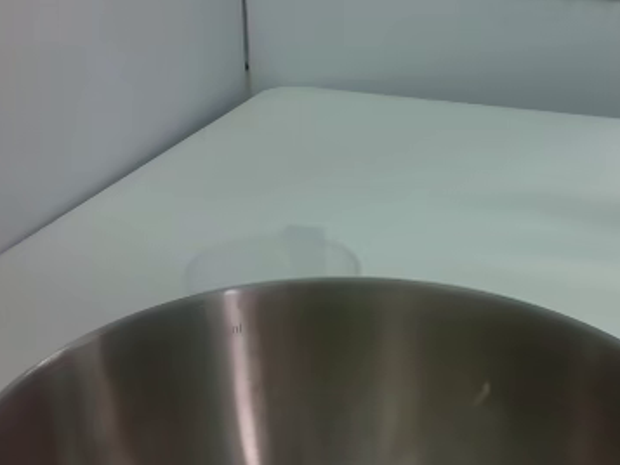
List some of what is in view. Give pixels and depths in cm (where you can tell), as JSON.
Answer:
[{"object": "bowl", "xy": [349, 379], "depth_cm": 39.6}, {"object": "faint clear grain cup", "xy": [275, 259]}]

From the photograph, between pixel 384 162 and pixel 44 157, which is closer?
pixel 44 157

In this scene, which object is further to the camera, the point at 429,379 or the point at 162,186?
the point at 162,186

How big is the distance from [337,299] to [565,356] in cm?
8.6

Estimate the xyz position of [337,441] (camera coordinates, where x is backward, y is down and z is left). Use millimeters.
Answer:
(-396, 79, -10)

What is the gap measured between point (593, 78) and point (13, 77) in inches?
18.29

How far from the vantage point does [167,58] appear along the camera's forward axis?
780 mm

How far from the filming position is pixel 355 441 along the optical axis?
1.298ft

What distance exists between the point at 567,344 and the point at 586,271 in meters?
0.23

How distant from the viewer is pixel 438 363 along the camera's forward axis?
389 mm

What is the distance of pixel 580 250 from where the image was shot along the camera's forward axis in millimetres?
602

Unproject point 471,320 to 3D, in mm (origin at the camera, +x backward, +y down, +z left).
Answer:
(-384, 32, -59)

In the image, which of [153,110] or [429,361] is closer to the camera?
[429,361]

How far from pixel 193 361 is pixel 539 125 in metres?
0.49

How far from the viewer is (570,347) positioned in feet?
1.18

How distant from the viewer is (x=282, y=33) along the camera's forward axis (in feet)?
2.95

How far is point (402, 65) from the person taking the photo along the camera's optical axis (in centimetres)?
88.5

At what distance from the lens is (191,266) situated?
0.60 meters
